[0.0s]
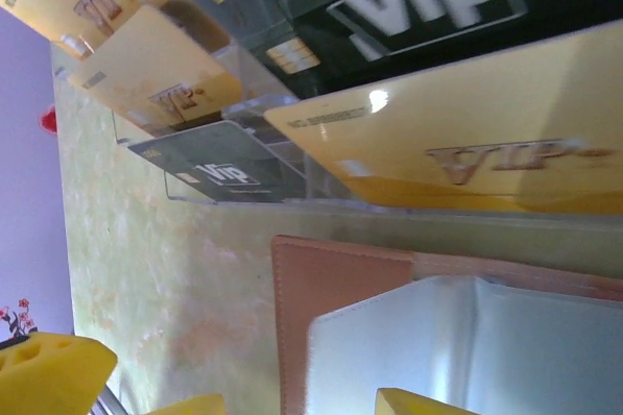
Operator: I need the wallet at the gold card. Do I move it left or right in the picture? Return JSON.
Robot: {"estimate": "left"}
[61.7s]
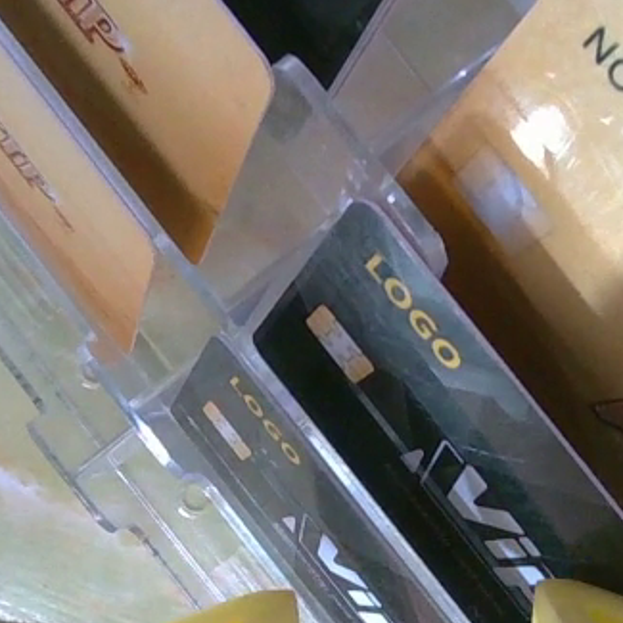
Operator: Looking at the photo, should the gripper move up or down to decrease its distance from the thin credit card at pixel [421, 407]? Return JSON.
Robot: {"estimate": "up"}
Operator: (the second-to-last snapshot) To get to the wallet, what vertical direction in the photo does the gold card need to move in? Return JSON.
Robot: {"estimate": "down"}
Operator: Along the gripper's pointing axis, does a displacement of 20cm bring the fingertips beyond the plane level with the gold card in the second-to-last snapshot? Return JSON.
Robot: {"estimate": true}
